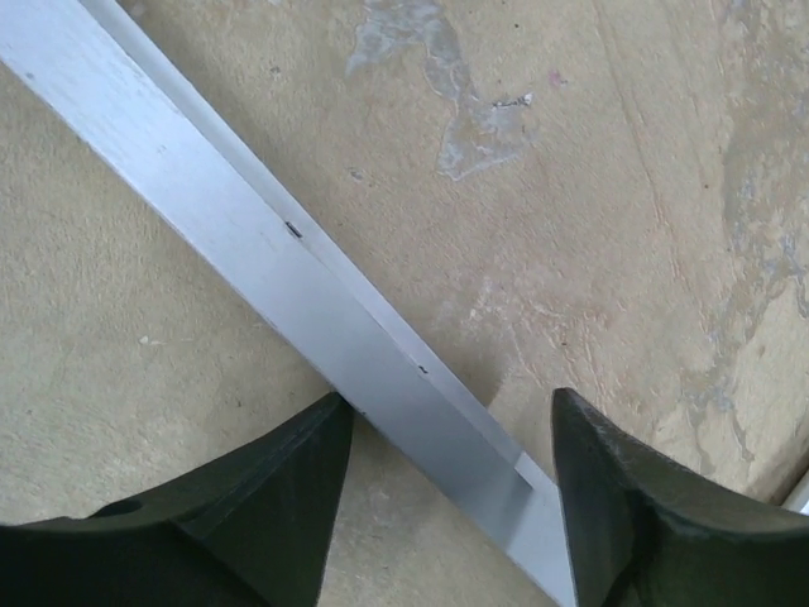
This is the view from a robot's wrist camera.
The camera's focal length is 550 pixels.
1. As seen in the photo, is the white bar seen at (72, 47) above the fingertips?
yes
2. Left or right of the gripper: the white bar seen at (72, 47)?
left
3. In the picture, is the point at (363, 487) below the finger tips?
yes
